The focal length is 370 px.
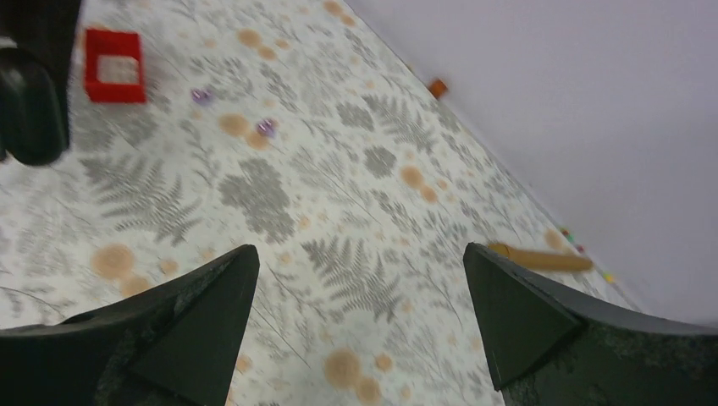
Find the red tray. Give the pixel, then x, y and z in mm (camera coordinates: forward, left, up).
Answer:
(113, 65), at (501, 345, 196)

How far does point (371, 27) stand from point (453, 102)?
0.230 metres

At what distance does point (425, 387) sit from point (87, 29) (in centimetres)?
64.4

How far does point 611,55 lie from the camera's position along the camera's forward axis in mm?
505

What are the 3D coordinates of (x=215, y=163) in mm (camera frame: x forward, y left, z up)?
(497, 200, 59)

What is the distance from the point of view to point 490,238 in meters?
0.611

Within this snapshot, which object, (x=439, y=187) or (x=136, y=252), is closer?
(x=136, y=252)

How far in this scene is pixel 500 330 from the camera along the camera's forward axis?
11.1 cm

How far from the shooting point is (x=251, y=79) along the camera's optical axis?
0.577 m

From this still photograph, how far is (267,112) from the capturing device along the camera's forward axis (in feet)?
1.839

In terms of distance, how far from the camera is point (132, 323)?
0.233 ft

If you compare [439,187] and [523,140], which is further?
[523,140]

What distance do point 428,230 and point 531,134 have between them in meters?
0.266

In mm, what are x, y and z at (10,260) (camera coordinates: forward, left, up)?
(374, 363, -55)

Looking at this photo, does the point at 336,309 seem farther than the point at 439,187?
No

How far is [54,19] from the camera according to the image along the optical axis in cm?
19.9

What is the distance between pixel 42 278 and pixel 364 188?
1.309ft

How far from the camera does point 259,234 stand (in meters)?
0.477
